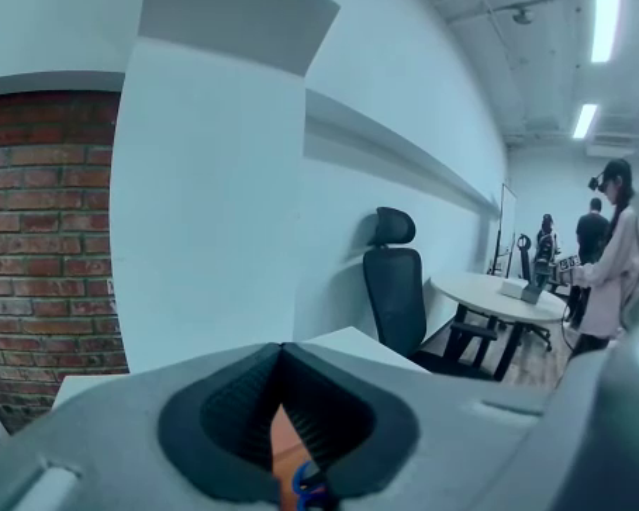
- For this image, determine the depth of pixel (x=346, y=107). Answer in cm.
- 59.3 cm
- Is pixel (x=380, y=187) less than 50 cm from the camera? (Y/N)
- N
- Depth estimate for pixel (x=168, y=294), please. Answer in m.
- 0.357 m
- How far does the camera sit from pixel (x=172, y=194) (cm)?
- 32.8 cm
